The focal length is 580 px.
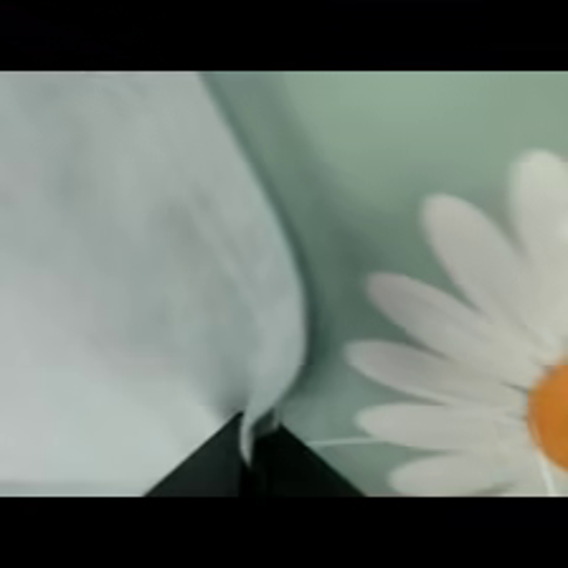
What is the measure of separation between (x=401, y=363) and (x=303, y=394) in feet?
0.096

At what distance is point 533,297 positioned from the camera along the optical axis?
11.2 centimetres

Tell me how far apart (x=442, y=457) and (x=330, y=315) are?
0.150ft

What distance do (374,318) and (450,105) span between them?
0.153 ft

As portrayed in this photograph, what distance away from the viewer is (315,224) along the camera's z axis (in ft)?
0.395

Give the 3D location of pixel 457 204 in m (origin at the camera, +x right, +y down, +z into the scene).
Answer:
(0.039, -0.021, 0.107)

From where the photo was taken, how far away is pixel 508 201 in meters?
0.104

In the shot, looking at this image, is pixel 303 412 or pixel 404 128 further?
pixel 303 412

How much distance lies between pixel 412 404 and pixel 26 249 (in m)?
0.108

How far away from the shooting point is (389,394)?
137 millimetres

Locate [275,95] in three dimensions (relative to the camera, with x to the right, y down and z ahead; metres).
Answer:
(0.005, -0.041, 0.109)

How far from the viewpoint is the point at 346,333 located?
0.133 metres

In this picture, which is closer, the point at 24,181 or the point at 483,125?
the point at 483,125

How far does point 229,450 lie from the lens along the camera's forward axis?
157 millimetres

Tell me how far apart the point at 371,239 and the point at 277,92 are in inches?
1.33

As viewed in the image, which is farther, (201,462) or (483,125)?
(201,462)

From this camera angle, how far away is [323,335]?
0.137 m

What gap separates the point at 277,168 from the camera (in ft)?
0.383

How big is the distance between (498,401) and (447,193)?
0.049 m

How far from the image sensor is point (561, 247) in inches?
4.12

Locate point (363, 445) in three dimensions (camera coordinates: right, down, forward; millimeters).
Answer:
(30, 33, 149)
